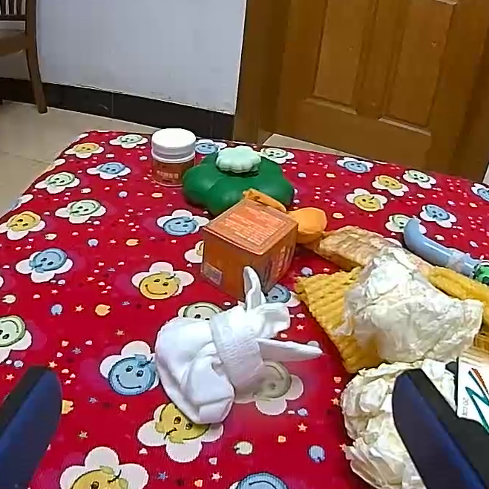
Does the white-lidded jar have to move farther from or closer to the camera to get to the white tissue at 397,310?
closer

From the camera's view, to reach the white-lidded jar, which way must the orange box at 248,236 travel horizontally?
left

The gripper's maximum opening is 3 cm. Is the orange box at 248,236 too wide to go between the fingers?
yes

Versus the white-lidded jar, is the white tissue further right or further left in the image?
right

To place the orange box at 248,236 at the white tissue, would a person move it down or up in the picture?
down

